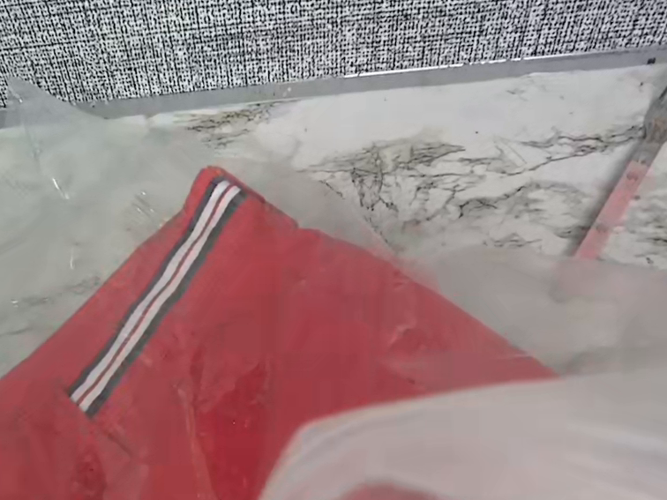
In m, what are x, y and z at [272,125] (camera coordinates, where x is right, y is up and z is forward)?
(-0.052, 0.090, 0.479)

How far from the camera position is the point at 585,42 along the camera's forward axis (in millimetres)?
537

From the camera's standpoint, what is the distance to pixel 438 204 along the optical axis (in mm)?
439

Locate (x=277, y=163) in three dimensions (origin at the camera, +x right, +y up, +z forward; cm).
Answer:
(-4.6, 5.9, 45.7)

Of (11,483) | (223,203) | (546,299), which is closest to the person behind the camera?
(11,483)

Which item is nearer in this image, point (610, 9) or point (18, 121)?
point (18, 121)

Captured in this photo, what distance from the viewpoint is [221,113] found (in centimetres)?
48.7

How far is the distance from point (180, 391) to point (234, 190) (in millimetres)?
94

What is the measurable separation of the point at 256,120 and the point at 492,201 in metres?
0.185

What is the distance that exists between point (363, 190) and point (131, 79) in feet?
0.751

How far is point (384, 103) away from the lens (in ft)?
1.608

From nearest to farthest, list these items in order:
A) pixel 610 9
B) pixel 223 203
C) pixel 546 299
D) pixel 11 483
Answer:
pixel 11 483 → pixel 223 203 → pixel 546 299 → pixel 610 9

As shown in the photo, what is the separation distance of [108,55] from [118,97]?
0.034 metres

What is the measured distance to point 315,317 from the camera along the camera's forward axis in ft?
0.817

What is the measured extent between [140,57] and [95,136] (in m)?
0.077

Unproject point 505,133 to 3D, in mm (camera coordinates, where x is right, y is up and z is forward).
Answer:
(117, 75, 474)

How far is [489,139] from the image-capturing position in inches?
18.55

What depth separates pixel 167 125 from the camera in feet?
1.569

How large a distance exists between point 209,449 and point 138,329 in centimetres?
6.2

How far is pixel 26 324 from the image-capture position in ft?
1.237

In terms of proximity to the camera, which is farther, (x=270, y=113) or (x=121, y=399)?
(x=270, y=113)

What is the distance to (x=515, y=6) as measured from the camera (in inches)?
20.14

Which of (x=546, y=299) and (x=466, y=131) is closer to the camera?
(x=546, y=299)
